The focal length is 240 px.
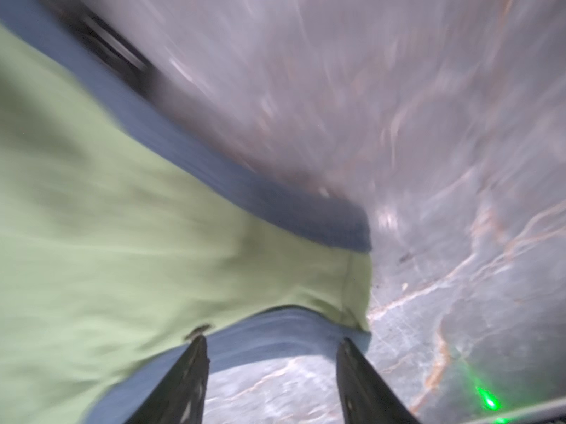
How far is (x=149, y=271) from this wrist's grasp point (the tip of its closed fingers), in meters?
0.069

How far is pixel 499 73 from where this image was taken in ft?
0.325

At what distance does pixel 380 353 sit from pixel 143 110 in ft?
0.552

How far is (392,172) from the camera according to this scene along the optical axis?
0.363 ft

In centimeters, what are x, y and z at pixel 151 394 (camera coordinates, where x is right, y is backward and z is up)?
(-3.6, -6.3, -4.6)

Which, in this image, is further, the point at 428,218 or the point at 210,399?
the point at 210,399

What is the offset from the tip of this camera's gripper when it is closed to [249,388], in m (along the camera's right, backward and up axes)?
(-0.017, -0.053, -0.053)

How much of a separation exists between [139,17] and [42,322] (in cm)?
15.4

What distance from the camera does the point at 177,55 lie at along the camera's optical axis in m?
0.100

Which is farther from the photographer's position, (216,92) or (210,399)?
(210,399)

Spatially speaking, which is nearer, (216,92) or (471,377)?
(216,92)

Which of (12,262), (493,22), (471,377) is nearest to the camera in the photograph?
(493,22)

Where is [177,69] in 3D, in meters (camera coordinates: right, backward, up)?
(-0.046, -0.102, 0.058)

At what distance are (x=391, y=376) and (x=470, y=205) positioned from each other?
9.9 centimetres

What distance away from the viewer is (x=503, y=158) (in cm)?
10.7

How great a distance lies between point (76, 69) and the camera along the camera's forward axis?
0.317 feet

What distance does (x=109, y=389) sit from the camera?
0.143 metres

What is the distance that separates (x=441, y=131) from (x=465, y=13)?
0.041 m

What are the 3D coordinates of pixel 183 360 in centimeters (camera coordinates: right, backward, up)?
(-3.3, -7.7, -4.6)

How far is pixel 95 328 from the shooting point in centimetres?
12.7

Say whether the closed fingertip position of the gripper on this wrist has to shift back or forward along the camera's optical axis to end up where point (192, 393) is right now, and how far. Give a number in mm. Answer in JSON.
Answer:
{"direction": "back", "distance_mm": 18}

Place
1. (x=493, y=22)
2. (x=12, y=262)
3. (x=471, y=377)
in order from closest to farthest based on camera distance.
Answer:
(x=493, y=22) < (x=12, y=262) < (x=471, y=377)

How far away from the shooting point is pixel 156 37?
0.324 feet

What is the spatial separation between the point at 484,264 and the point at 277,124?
0.119 meters

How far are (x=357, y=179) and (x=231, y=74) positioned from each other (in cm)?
7.1

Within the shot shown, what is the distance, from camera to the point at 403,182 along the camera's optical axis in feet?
0.367

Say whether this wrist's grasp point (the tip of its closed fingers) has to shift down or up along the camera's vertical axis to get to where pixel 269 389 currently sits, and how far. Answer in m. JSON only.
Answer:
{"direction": "down", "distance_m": 0.053}
